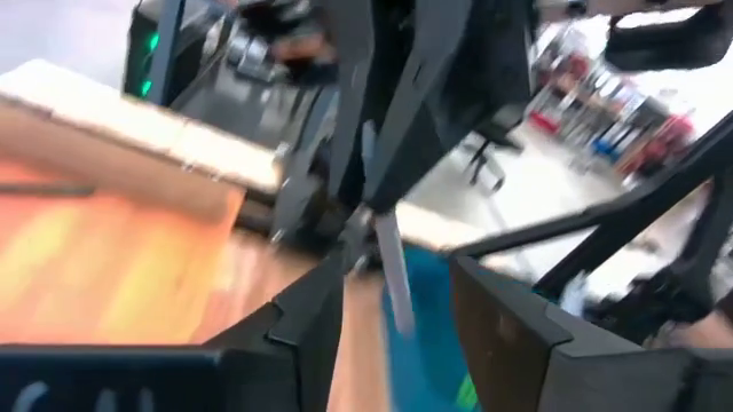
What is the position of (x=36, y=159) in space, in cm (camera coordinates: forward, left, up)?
(37.4, 33.9, 5.1)

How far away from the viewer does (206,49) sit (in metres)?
2.448

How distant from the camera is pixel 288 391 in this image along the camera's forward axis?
0.168 feet

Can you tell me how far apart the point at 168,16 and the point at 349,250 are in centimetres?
140.8

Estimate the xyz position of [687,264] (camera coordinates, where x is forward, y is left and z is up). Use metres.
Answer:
(0.601, -0.522, -0.091)

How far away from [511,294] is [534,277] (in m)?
0.558

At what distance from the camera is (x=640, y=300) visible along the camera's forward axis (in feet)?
2.167

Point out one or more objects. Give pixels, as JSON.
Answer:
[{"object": "thin grey stick", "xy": [389, 269]}]

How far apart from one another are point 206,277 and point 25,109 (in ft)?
0.800

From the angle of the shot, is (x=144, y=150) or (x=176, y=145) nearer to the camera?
(x=144, y=150)

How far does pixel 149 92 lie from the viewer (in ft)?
5.095

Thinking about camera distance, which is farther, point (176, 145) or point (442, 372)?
point (176, 145)

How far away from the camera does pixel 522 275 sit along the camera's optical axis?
1.931 feet

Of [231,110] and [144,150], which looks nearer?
[144,150]

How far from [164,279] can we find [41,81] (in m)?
0.329

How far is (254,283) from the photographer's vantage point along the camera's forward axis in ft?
1.309

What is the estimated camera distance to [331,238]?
1.547 feet

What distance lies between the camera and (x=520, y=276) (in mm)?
588
